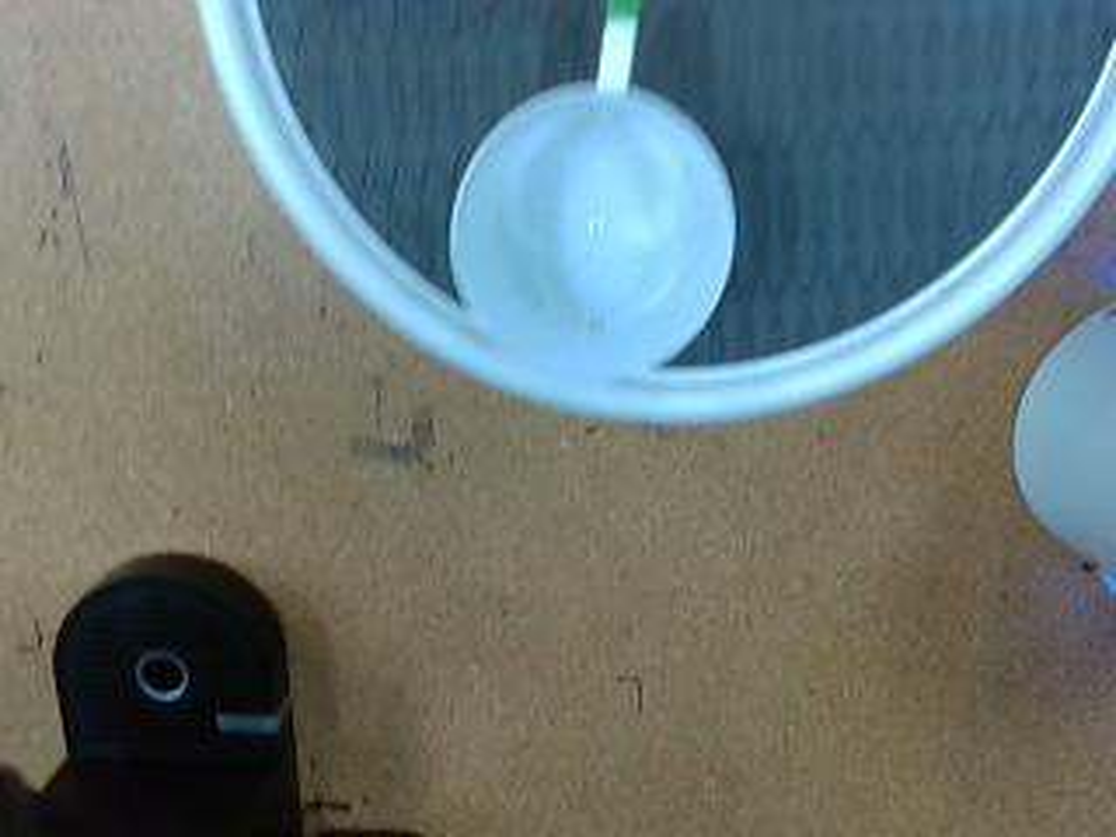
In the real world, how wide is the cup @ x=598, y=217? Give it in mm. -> Just about 73 millimeters.
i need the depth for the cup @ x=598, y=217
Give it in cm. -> Roughly 33.8 centimeters.
